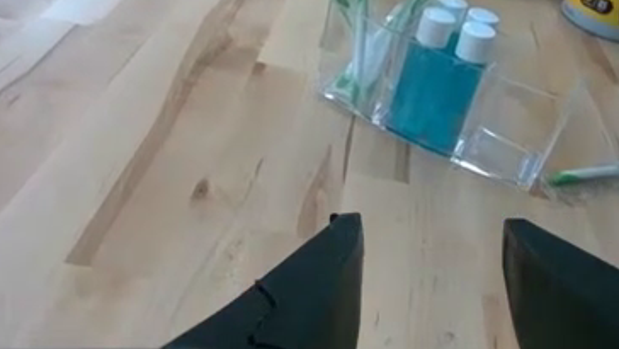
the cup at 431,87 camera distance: 337 mm
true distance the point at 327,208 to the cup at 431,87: 103 mm
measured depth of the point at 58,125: 321 mm
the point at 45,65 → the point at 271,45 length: 144 mm
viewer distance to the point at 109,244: 273 mm
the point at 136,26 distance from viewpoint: 400 mm
